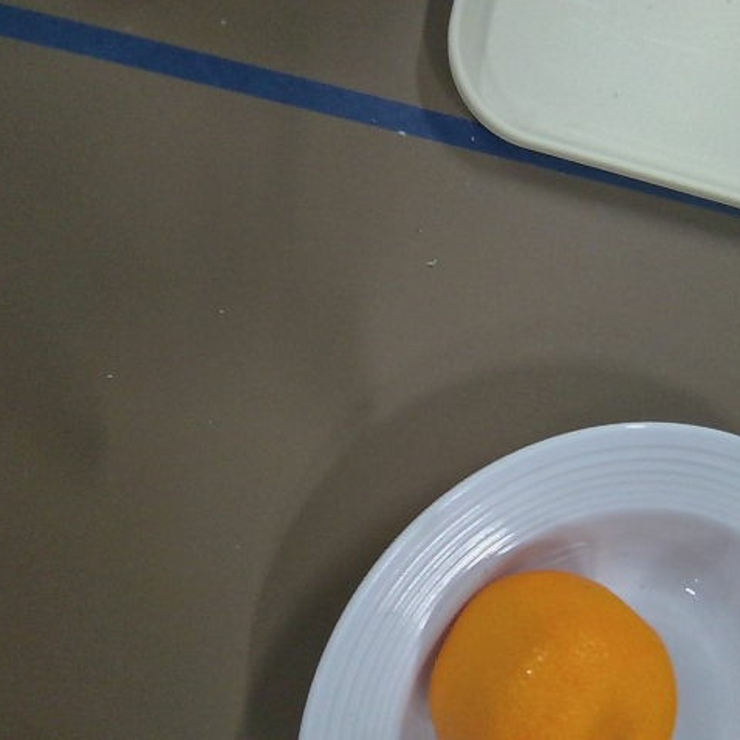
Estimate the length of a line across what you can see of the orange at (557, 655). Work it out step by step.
Physical size ≈ 7.2 cm
Edge pixels: (437, 655), (668, 655)
Size in pixels = 668 - 437 = 231 px
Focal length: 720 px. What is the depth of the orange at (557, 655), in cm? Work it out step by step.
Distance = focal length · physical size / size in pixels = 720 · 7.2 / 231 = 22.4 cm
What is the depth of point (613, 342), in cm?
26.2
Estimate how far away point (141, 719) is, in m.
0.237
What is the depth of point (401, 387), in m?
0.249
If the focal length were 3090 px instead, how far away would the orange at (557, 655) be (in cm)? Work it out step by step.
Distance = focal length · physical size / size in pixels = 3090 · 7.2 / 231 = 96.3 cm
